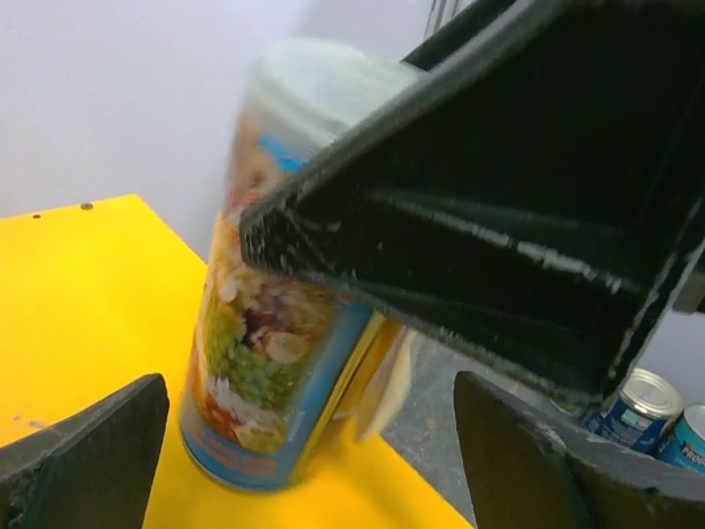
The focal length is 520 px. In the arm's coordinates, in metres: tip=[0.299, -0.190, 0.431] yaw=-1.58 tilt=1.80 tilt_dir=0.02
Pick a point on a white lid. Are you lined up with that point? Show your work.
White lid: at (329, 99)
Going straight down, the gripper lands at: (307, 381)
Offset right in the picture: about -0.003 m
Offset up in the picture: about 0.018 m
Picture right, in the arm's axes = (cos(yaw), sin(yaw)) = (cos(-1.58), sin(-1.58)) = (-0.009, -1.000)
Picture up, in the arm's axes = (-sin(yaw), cos(yaw)) = (1.000, -0.009)
Move = offset right * picture right + offset up * picture up = -0.003 * (-0.009, -1.000) + 0.018 * (1.000, -0.009) = (0.018, 0.003) m
Goal = tip + move = (0.299, -0.190) + (0.018, 0.003) = (0.317, -0.187) m
Distance to move = sqrt(0.018^2 + 0.003^2) = 0.018 m
Lined up (within 0.02 m)? 0.018 < 0.02, so yes
